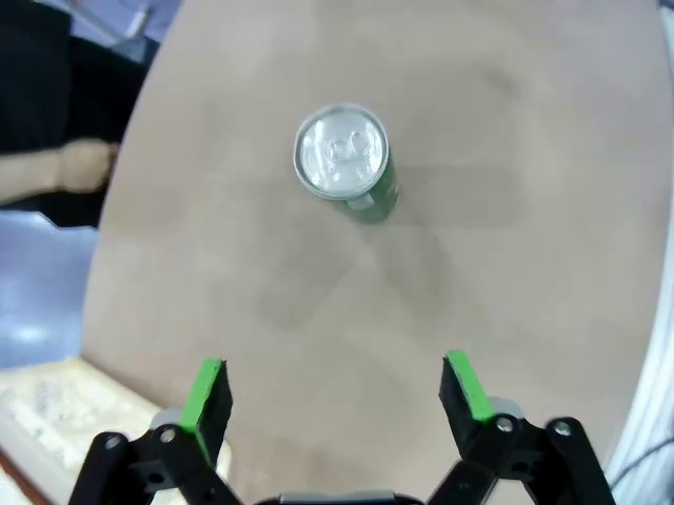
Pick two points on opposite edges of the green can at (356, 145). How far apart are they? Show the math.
Real span ≈ 5.3 cm
Endpoints: (329, 200), (372, 114)
Span in the image = √((372 − 329)² + (200 − 114)²) = 96 px
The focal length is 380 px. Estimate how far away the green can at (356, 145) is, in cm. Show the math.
Depth = focal length × real span ÷ span in the image = 380 × 5.3 ÷ 96 = 21.0 cm
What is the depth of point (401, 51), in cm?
32.7
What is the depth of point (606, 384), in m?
0.27
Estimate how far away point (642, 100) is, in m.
0.27
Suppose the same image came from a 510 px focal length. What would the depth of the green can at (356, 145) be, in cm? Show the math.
Depth = focal length × real span ÷ span in the image = 510 × 5.3 ÷ 96 = 28.2 cm
